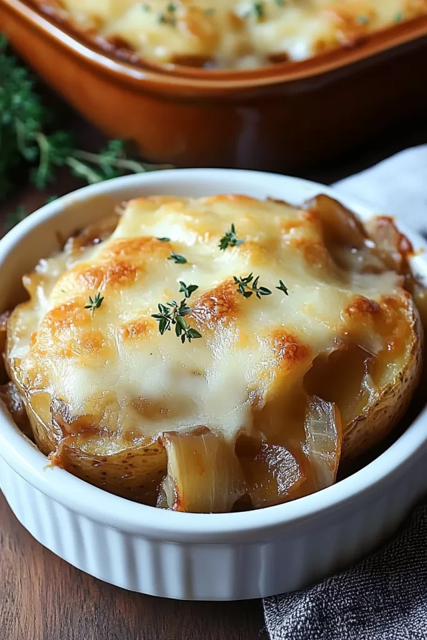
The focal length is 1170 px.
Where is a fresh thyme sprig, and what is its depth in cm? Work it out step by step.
Location: (176, 319)
Edge pixels: (159, 304), (195, 338)
Span in the image = sqrt((195 - 159)^2 + (338 - 304)^2) = 50 px
Physical span: about 1.2 cm
Depth = focal length * physical span / span in the image = 1170 * 1.2 / 50 = 28.1 cm
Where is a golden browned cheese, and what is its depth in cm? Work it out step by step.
Location: (234, 345)
Edge pixels: (9, 365), (416, 310)
Span in the image = sqrt((416 - 9)^2 + (365 - 310)^2) = 411 px
Physical span: about 10.2 cm
Depth = focal length * physical span / span in the image = 1170 * 10.2 / 411 = 29.0 cm
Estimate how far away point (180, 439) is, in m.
0.275
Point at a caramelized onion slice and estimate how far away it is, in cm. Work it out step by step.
Location: (323, 440)
Edge pixels: (321, 398), (325, 487)
Span in the image = sqrt((325 - 321)^2 + (487 - 398)^2) = 89 px
Physical span: about 2.1 cm
Depth = focal length * physical span / span in the image = 1170 * 2.1 / 89 = 27.6 cm
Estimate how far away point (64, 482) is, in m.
0.276
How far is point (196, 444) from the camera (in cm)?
27.4
